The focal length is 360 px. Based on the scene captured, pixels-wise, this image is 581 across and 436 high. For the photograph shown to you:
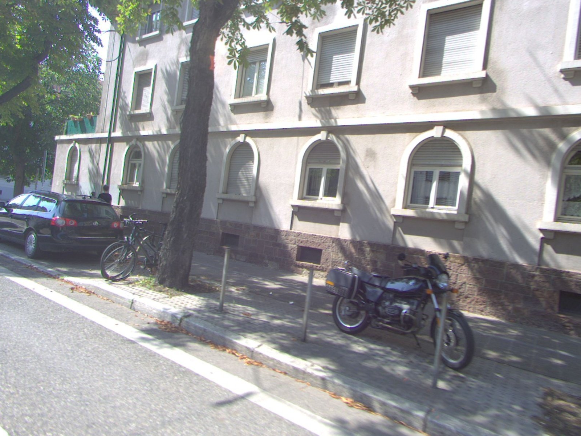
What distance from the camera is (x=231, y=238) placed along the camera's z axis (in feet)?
38.9

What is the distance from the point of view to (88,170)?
17469 millimetres

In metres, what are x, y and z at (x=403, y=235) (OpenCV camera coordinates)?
(2.68, 0.40, 8.32)

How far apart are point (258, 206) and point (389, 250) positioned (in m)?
4.40

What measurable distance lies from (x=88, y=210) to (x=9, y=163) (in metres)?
24.9

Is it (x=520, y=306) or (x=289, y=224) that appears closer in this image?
(x=520, y=306)

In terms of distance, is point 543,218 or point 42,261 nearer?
point 543,218

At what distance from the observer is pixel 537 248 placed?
6684mm

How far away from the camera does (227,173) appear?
11987 millimetres

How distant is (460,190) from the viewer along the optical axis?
7697mm

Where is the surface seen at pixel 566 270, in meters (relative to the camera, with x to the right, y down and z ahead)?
(5.14, 0.95, 6.36)

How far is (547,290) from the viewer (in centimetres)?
648

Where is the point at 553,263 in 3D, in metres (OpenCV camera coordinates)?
(5.04, 0.84, 6.54)

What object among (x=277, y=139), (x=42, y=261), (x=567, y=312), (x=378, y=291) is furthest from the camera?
(x=277, y=139)

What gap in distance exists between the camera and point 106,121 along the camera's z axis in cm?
1680

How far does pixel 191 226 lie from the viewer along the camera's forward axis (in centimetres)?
630

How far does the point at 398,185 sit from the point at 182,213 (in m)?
4.99

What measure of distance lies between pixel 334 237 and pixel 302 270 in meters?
1.32

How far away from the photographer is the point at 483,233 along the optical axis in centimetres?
726

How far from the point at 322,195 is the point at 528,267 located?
5185mm

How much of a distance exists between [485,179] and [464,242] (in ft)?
4.42

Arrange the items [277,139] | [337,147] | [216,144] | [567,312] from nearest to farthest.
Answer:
[567,312] < [337,147] < [277,139] < [216,144]

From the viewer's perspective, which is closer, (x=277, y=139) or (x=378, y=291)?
(x=378, y=291)
